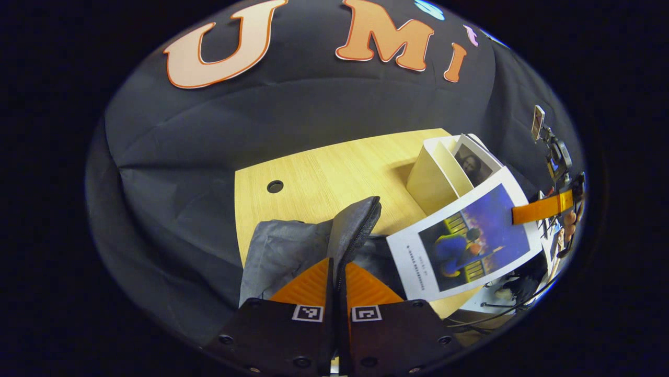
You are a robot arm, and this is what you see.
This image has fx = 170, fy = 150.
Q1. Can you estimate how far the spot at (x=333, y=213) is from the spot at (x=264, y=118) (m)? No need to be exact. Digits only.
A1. 0.38

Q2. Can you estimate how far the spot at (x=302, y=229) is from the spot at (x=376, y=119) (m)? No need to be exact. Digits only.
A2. 0.55

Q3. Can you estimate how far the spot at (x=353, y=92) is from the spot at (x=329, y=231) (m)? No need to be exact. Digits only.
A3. 0.49

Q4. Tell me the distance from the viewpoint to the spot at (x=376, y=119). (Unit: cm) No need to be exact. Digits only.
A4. 60

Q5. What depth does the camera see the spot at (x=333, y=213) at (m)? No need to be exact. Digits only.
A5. 0.46

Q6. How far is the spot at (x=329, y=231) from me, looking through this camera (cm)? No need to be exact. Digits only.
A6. 40

